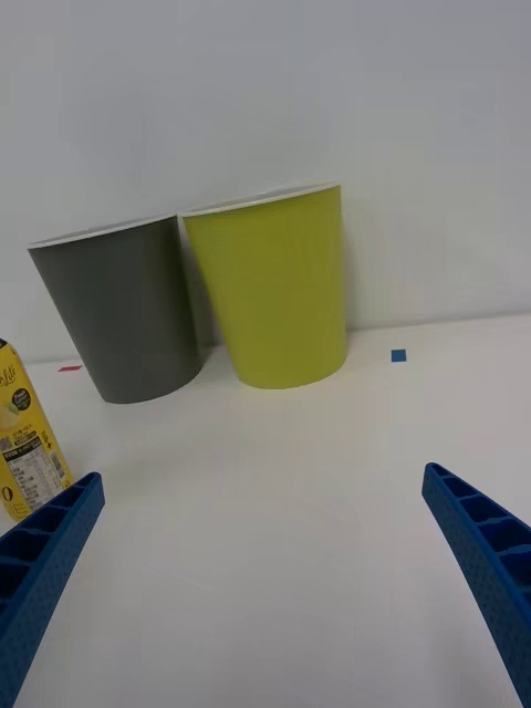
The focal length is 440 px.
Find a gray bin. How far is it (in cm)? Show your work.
Position in the image: (125, 309)
Endpoints: (101, 228), (157, 398)
Size in the image = sqrt((157 - 101)^2 + (398 - 228)^2) = 179 px
Real size ≈ 23.8 cm
Depth = focal length * real size / size in the image = 440 * 23.8 / 179 = 58.5 cm
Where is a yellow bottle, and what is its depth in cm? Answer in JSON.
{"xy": [24, 443], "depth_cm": 37.5}
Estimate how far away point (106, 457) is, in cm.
48.8
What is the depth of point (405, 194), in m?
0.597
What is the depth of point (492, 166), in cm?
56.3
